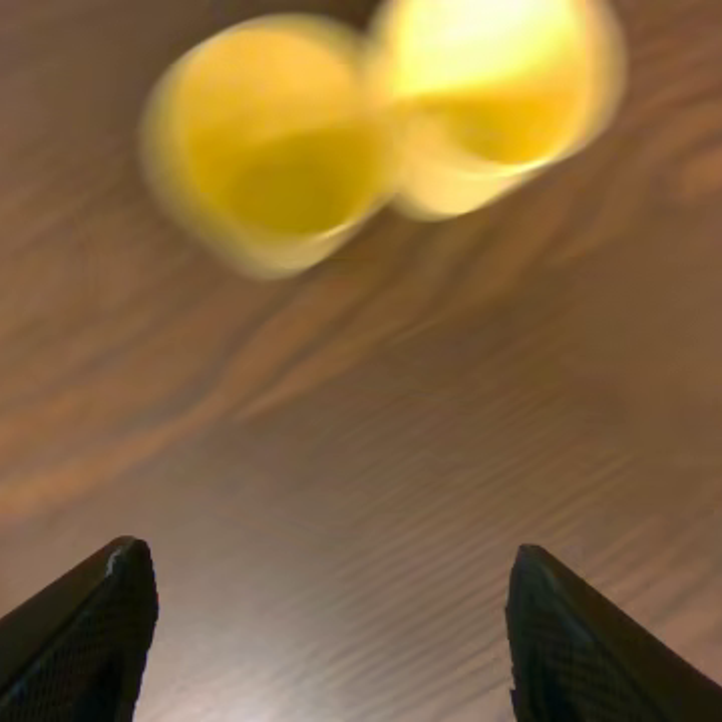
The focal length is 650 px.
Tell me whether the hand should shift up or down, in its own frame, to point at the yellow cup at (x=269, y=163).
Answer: up
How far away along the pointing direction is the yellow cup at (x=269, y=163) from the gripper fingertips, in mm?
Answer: 155 millimetres
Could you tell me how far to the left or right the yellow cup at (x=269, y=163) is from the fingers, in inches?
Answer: 0.7 inches left
